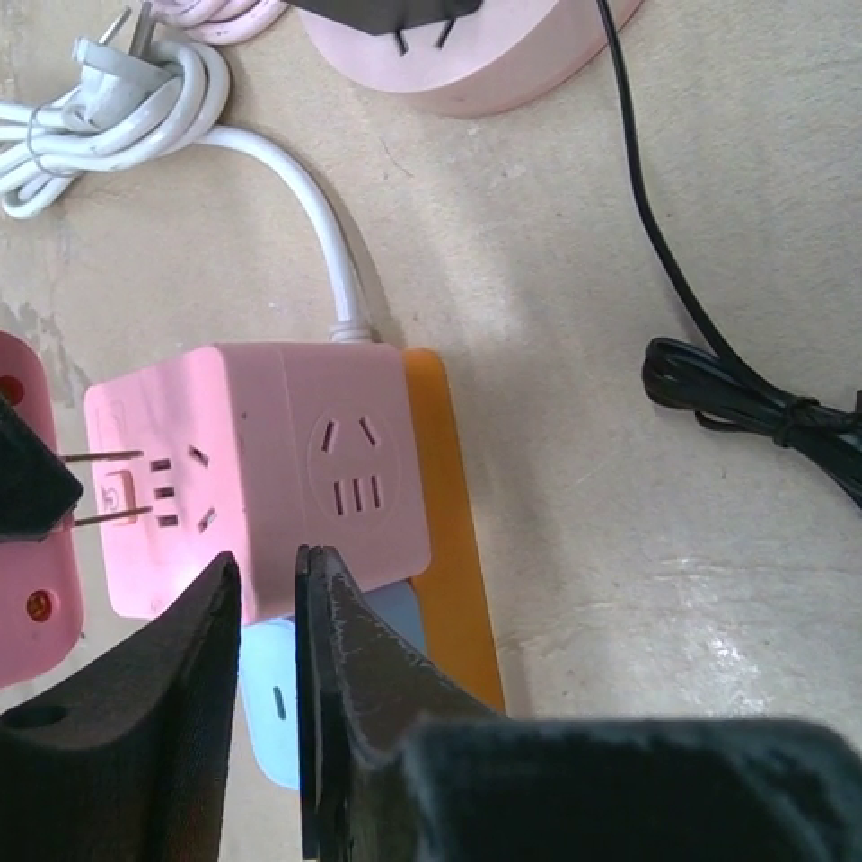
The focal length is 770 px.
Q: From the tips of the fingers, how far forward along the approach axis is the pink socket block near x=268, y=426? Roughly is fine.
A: The pink socket block near x=268, y=426 is 3 centimetres ahead.
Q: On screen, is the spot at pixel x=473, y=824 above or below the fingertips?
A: In the shot, the spot at pixel x=473, y=824 is below the fingertips.
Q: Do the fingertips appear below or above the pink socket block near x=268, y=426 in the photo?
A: The fingertips appear below the pink socket block near x=268, y=426 in the photo.
